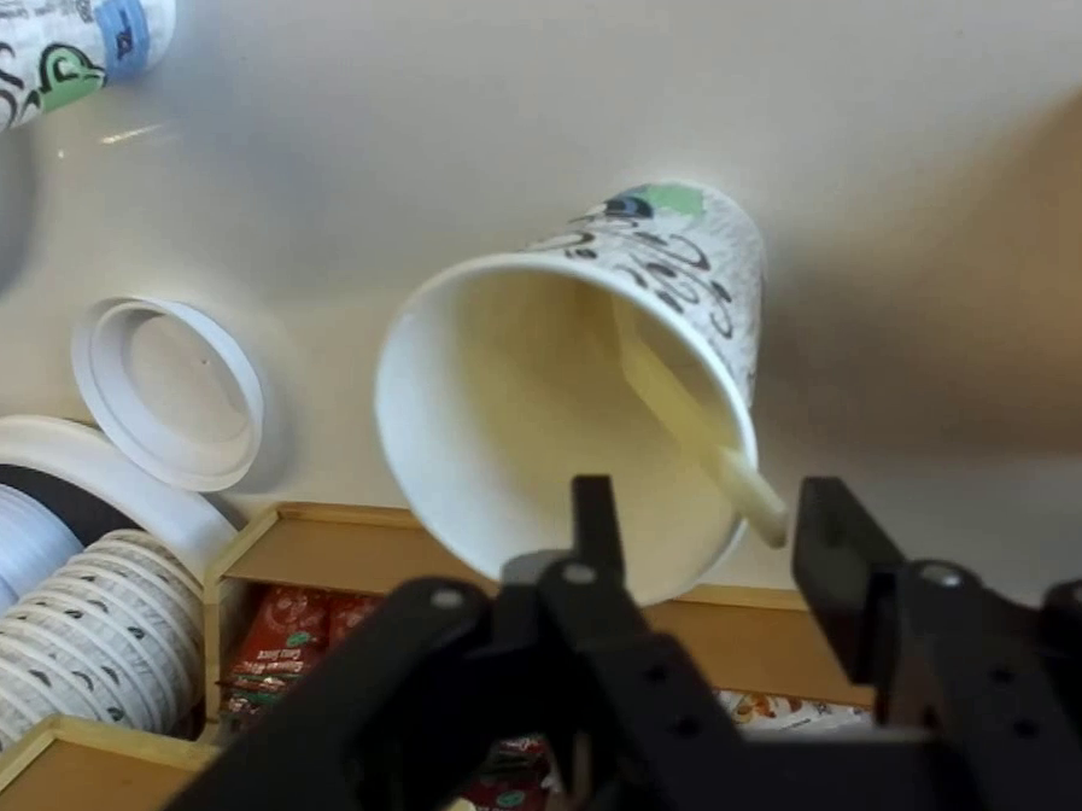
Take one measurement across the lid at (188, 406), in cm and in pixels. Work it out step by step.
Physical size ≈ 9.2 cm
Edge pixels: (91, 308), (248, 466)
Apparent size = √((248 - 91)² + (466 - 308)²) = 223 px
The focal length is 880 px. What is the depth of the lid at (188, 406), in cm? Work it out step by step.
Distance from the camera = focal length × physical size / apparent size = 880 × 9.2 / 223 = 36.3 cm
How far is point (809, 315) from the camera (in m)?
0.28
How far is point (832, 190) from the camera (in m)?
0.26
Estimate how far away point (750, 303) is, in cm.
23.2
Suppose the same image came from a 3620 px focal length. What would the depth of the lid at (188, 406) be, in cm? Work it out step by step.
Distance from the camera = focal length × physical size / apparent size = 3620 × 9.2 / 223 = 149.3 cm
